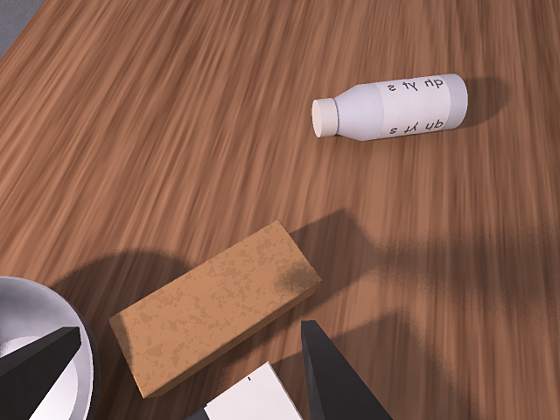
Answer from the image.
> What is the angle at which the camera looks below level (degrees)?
65 degrees
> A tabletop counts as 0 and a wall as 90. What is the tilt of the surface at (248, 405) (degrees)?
0 degrees
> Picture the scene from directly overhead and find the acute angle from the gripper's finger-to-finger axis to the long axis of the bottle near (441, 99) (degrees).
9 degrees
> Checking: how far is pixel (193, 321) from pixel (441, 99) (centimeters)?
24.5 cm
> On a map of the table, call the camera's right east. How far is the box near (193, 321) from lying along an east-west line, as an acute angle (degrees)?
33 degrees
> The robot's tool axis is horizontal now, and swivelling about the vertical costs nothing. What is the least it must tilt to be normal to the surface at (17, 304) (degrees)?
36 degrees
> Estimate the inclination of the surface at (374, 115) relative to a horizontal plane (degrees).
46 degrees
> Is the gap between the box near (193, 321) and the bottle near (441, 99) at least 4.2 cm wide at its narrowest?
yep
